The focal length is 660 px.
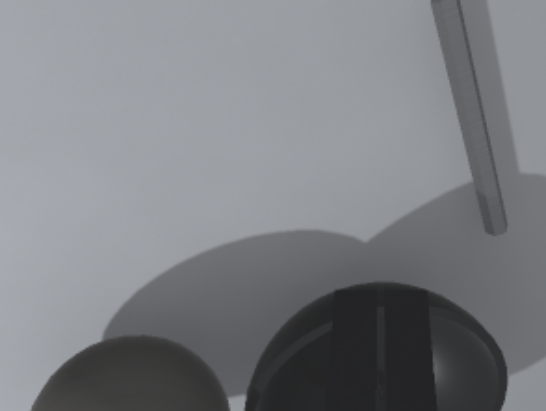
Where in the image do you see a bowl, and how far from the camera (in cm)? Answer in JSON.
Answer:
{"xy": [303, 389], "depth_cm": 22.7}

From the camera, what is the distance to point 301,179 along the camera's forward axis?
0.194m

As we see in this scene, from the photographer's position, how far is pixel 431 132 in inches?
7.51

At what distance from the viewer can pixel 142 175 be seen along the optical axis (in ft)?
0.617

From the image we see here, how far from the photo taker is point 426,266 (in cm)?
21.5

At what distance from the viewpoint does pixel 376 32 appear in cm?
17.4
